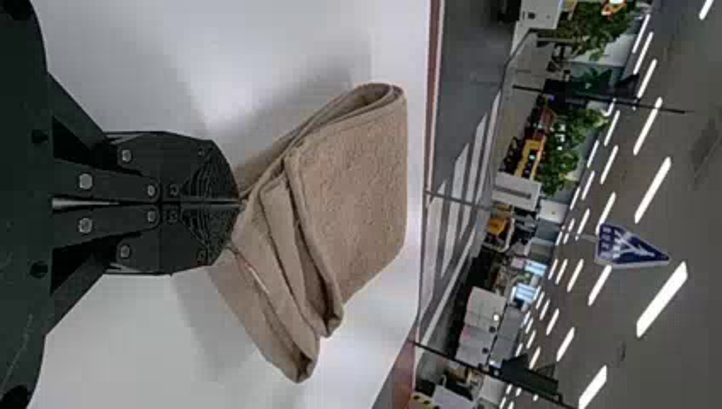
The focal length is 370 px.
Which is nearer in depth, the point at (x=693, y=230) or the point at (x=687, y=118)? the point at (x=693, y=230)
i need the depth for the point at (x=641, y=190)
In feet, please. 21.4 feet
distance from camera to the point at (x=605, y=230) (feet)? 10.1 feet
Given the point at (x=704, y=28) and the point at (x=457, y=126), return the one closer to the camera. the point at (x=457, y=126)
The point at (x=681, y=116) is how far from the camera (feet)? 18.6 feet
Can you estimate how far the point at (x=693, y=230) is from the point at (x=704, y=28) (feet)? 13.1 feet
